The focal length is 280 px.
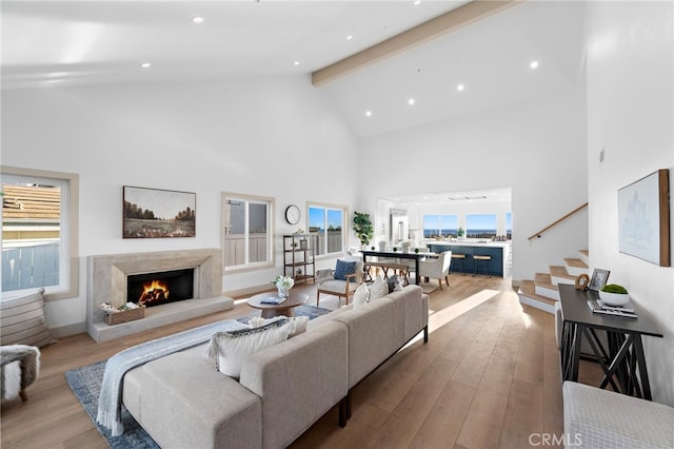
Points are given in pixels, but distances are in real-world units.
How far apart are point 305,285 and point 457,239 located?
6.23 metres

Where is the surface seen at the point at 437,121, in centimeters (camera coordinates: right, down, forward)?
(273, -278, 760)

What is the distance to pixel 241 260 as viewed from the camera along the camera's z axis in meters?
5.85

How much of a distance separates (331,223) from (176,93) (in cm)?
484

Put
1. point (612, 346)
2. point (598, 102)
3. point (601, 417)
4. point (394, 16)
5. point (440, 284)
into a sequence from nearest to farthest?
point (601, 417) → point (612, 346) → point (598, 102) → point (394, 16) → point (440, 284)

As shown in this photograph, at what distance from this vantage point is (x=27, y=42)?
2.43 m

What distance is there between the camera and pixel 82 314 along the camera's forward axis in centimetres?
369

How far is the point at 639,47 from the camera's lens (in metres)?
2.01

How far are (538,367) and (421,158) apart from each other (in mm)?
6041

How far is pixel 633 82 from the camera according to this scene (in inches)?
84.6

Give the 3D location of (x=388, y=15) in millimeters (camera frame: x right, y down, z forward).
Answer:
(835, -3417, 4582)

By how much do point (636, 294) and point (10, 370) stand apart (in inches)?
192

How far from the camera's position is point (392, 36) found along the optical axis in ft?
17.9

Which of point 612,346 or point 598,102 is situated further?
point 598,102

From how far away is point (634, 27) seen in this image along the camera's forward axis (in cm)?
211

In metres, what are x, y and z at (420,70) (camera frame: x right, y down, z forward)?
(1.90, -3.51, 6.37)

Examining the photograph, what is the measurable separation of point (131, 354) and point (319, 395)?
153 cm

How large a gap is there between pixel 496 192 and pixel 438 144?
2022 millimetres

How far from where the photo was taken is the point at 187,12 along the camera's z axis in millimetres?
2768

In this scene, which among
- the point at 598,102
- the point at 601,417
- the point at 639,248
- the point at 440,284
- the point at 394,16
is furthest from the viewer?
the point at 440,284

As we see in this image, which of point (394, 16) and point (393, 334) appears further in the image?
point (394, 16)

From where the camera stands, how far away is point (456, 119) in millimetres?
7309

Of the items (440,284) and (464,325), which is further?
(440,284)
